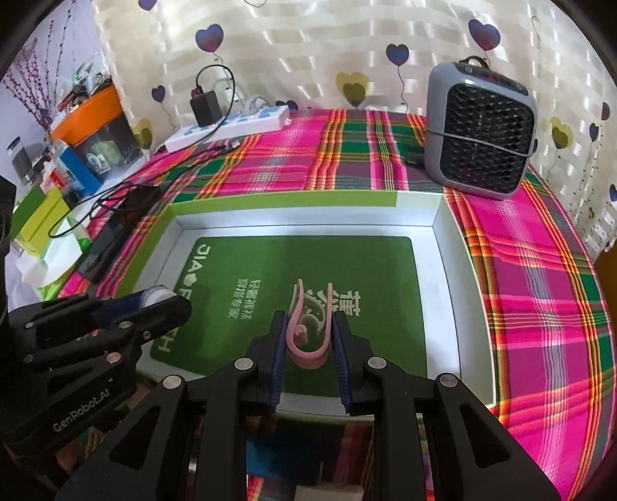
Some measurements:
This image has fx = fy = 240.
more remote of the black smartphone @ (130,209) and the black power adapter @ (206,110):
The black power adapter
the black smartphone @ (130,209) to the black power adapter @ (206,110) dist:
23 cm
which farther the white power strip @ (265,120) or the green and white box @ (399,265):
The white power strip
